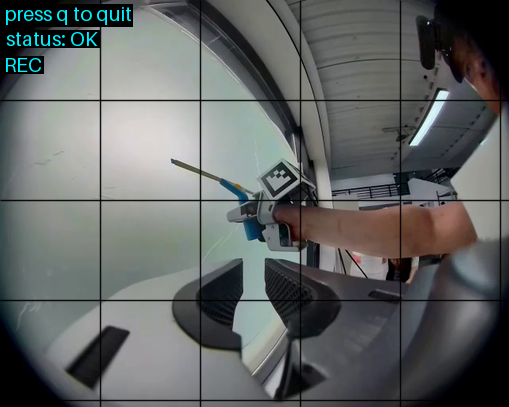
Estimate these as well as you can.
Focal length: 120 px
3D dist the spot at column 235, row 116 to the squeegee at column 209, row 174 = 28.8 cm.
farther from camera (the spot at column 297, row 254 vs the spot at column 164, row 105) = The spot at column 297, row 254.
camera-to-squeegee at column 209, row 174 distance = 29.5 cm.
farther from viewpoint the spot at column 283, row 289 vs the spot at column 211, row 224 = The spot at column 211, row 224.
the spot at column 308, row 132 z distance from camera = 141.9 cm.
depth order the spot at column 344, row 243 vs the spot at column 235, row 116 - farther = The spot at column 235, row 116.
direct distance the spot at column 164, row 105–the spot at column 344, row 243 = 45.7 cm.
